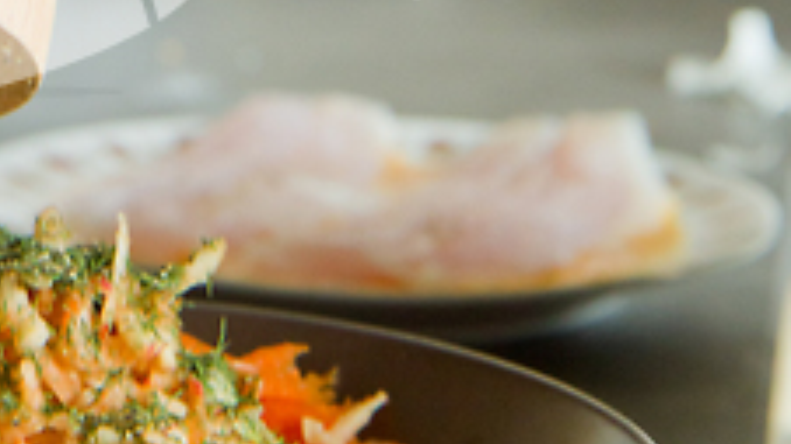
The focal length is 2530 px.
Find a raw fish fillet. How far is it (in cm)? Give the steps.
Pixel: (397, 208)
Edge pixels: (68, 201), (677, 208)
Size in the image = sqrt((677 - 68)^2 + (208 - 201)^2) = 609 px
True size ≈ 18.8 cm
Depth = focal length * true size / size in the image = 2530 * 18.8 / 609 = 78.1 cm
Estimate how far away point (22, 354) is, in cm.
47.2
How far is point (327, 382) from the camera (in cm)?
54.3
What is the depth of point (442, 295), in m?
0.675
